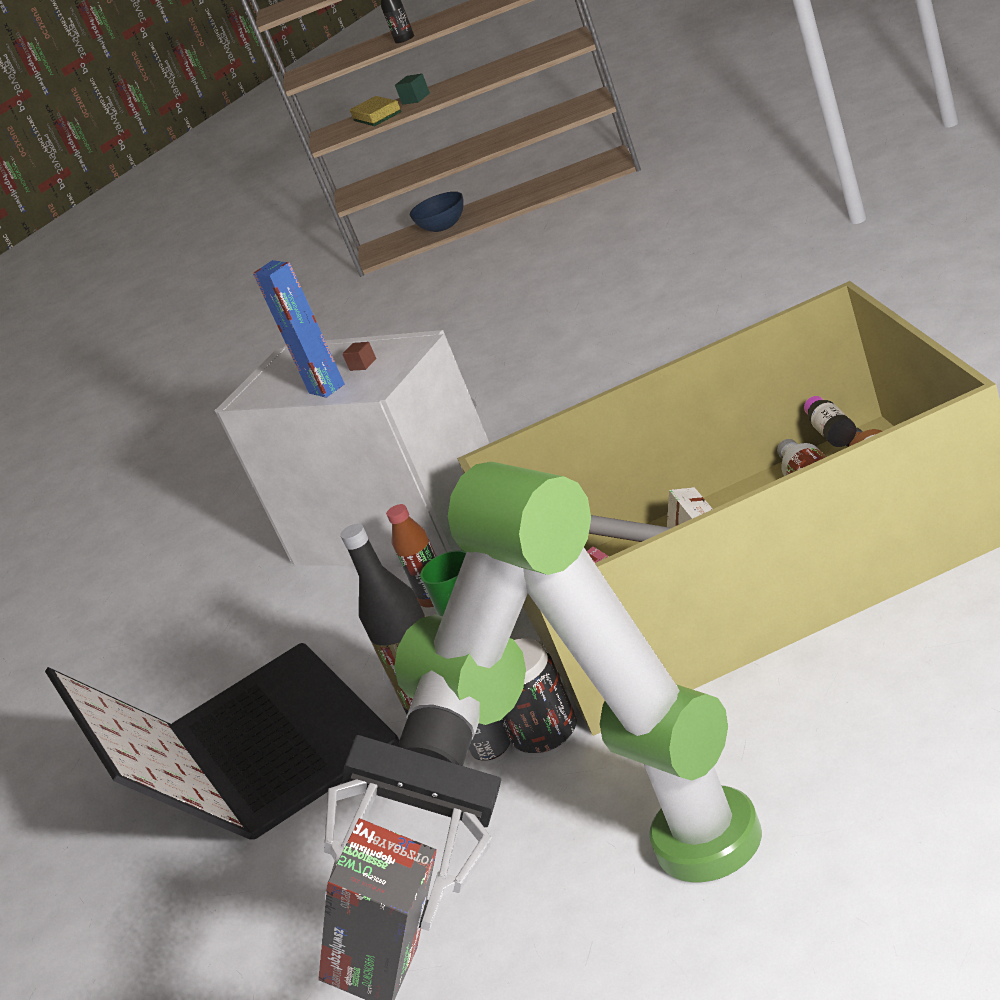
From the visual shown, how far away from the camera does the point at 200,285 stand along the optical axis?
3926 millimetres

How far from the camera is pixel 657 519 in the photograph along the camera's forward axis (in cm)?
237.5

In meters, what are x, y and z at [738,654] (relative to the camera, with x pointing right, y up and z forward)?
(0.292, -0.189, 2.026)

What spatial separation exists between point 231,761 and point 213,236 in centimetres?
226.0

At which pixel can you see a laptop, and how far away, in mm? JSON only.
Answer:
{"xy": [234, 742], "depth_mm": 2259}

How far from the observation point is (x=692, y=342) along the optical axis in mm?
2803

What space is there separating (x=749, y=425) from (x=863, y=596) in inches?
15.59

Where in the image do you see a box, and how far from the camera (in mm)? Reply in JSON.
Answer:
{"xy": [299, 328], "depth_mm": 2347}

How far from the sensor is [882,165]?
313.9 cm

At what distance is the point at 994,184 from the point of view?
9.532ft

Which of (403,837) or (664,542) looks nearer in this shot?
(403,837)

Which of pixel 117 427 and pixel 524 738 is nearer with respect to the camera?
pixel 524 738

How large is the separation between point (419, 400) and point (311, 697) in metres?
0.453

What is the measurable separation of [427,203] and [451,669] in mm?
2243

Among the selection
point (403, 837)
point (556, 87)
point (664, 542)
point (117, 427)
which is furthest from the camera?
point (556, 87)

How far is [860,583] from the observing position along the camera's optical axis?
2026 mm

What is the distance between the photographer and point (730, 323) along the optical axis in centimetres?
281.3

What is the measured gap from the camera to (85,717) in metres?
2.115

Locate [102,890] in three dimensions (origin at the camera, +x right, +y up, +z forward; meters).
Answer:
(-0.506, -0.497, 2.107)
